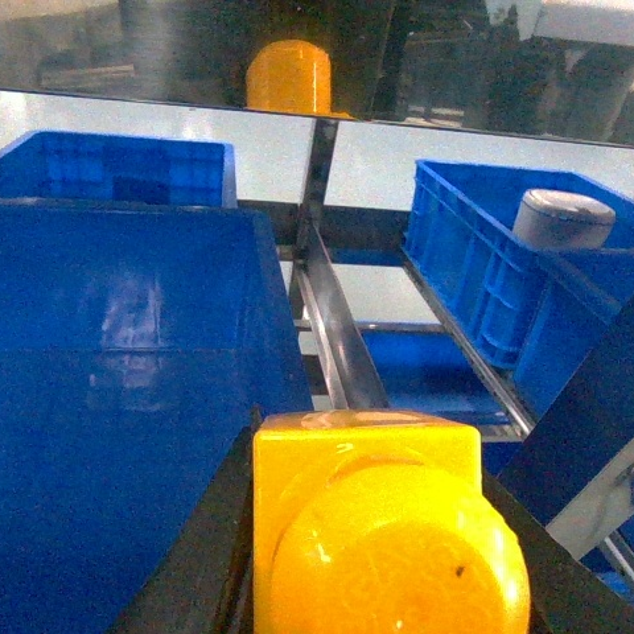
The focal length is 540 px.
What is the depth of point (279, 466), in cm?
7.0
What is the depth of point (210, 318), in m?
0.593
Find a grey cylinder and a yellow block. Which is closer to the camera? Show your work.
Grey cylinder: pixel (565, 218), depth ≈ 82.5 cm
Yellow block: pixel (374, 530), depth ≈ 6.1 cm
Compare the depths: 6.1 < 82.5
Answer: yellow block
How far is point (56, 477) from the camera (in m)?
0.461
